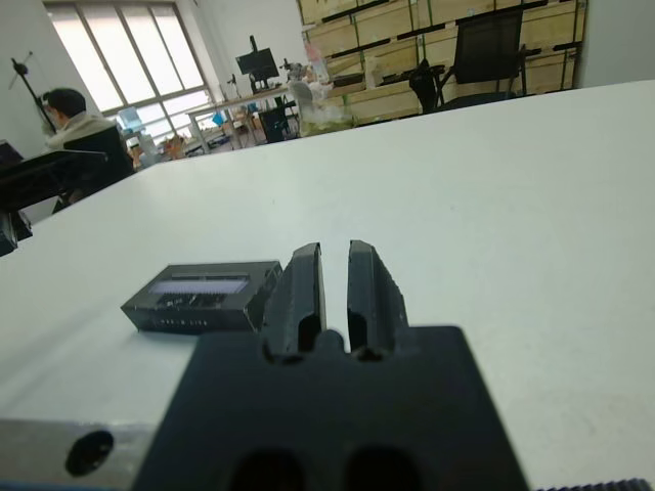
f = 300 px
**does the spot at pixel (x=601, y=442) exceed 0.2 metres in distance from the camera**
Nope.

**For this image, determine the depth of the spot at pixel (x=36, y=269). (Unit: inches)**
16.0 inches.

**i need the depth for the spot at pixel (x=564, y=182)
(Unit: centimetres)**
27.4 centimetres.

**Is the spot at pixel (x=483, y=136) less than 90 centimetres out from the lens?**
Yep.

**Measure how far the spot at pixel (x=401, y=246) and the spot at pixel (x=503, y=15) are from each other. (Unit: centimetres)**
242.6 centimetres.

